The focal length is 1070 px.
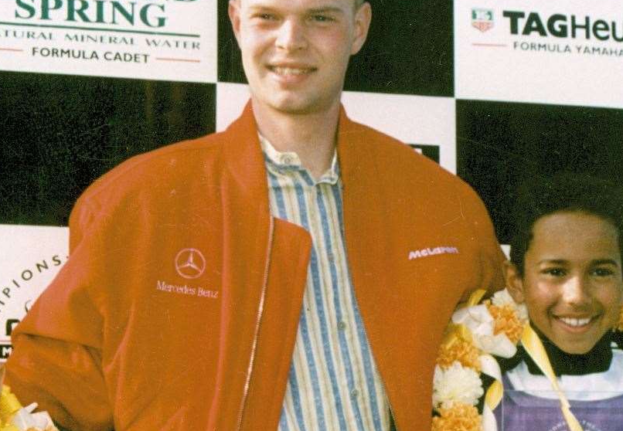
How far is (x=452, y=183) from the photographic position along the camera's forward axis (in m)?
2.97

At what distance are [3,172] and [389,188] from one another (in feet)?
3.43

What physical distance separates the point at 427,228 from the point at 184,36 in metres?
0.89

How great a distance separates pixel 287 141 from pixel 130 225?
18.7 inches

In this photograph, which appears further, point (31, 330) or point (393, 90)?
point (393, 90)

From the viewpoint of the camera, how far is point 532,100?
331 centimetres

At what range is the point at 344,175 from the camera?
9.11 feet

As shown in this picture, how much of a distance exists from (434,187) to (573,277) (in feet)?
1.48

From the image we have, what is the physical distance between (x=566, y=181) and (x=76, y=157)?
4.38ft

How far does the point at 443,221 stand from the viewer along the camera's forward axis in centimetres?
285

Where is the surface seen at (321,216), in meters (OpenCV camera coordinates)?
(0.02, 0.00, 2.74)

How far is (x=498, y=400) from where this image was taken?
266 cm

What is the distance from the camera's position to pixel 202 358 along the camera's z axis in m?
2.57

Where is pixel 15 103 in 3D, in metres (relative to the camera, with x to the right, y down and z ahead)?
(-0.81, -0.31, 2.91)

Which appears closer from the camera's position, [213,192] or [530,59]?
[213,192]

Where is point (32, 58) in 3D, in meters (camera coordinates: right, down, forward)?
(-0.77, -0.44, 2.93)

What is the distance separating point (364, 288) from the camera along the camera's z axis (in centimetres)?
267

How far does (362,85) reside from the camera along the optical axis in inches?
126

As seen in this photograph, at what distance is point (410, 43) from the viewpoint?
324 centimetres

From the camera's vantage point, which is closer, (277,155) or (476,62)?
(277,155)

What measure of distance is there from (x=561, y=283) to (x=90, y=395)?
1.20 metres
